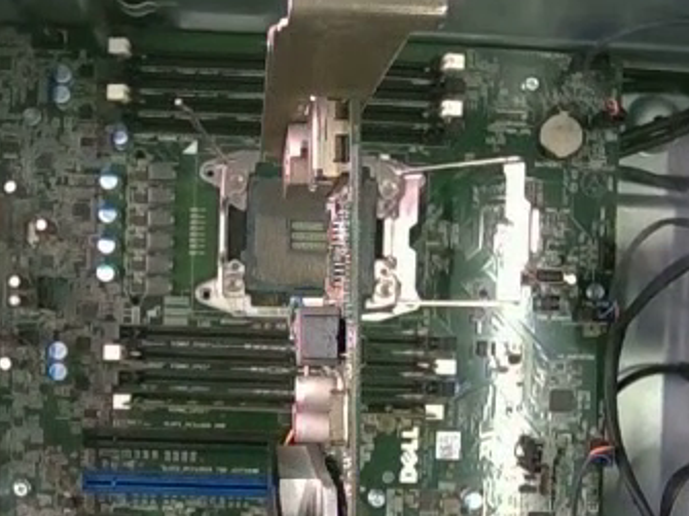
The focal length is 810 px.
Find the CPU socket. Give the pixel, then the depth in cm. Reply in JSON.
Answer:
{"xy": [235, 233], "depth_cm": 37.1}

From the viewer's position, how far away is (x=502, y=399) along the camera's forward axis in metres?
0.380

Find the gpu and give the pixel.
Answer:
[340, 40]

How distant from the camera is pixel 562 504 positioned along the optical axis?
0.380 meters

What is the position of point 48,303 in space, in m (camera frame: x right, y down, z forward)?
(-0.135, 0.020, 0.359)

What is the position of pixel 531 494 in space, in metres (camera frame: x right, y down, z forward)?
(0.088, 0.111, 0.379)

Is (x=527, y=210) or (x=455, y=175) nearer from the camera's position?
(x=527, y=210)

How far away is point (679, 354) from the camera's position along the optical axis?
408 millimetres

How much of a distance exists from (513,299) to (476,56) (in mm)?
121

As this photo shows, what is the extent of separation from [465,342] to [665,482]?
126 millimetres

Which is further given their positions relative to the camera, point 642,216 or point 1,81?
point 642,216

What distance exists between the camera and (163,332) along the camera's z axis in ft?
1.192

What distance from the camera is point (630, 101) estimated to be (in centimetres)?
41.2

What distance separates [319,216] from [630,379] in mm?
168

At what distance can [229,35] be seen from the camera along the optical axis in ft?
1.241

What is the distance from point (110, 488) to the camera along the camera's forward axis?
357 mm

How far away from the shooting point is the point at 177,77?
1.221 feet

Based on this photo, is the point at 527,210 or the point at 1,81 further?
the point at 1,81

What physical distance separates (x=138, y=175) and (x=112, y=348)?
0.081 m
